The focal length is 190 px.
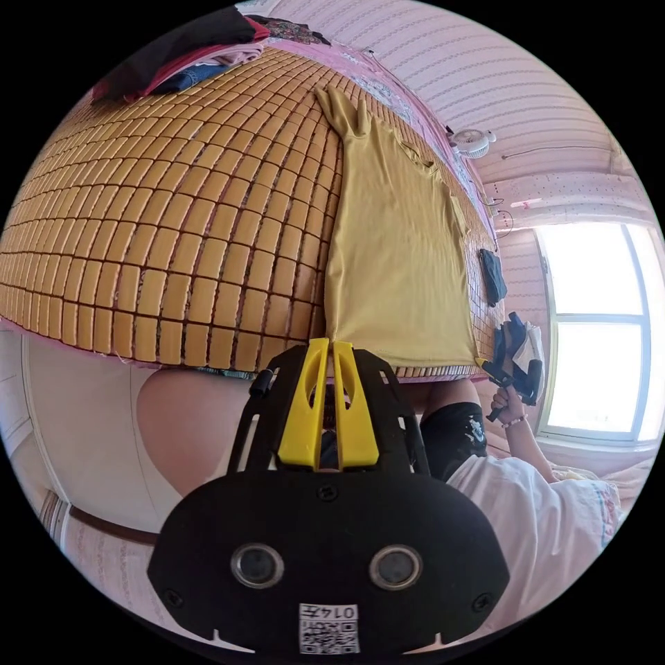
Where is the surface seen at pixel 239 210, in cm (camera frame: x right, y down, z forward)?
(-9.0, -12.3, 14.9)

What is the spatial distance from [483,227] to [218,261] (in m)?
1.169

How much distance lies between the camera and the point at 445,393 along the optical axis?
51.5 centimetres

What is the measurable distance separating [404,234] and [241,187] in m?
0.260

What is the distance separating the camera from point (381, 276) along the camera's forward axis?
0.257m

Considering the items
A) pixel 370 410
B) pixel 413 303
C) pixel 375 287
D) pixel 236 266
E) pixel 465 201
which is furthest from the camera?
pixel 465 201

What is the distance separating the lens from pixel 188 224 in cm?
12.4

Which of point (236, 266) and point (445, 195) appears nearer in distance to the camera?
point (236, 266)

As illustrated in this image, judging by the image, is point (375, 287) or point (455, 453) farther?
point (455, 453)

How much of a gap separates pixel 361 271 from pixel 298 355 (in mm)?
168

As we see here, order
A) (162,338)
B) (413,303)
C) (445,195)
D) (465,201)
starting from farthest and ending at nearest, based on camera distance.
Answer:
(465,201), (445,195), (413,303), (162,338)

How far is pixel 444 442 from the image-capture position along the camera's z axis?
14.68 inches

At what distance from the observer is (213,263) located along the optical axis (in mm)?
141

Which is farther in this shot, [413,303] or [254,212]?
[413,303]

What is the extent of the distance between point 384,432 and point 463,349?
1.595 feet

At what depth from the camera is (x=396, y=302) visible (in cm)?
27.6

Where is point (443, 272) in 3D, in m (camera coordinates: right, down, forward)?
(0.243, -0.149, 0.381)

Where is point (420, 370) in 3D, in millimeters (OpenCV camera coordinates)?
(153, 54, 328)

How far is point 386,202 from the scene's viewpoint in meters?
0.269

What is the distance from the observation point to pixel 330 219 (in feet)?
0.685

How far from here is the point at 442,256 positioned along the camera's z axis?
383 millimetres

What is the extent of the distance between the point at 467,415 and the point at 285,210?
22.64 inches

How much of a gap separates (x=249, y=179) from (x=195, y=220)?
0.074 metres
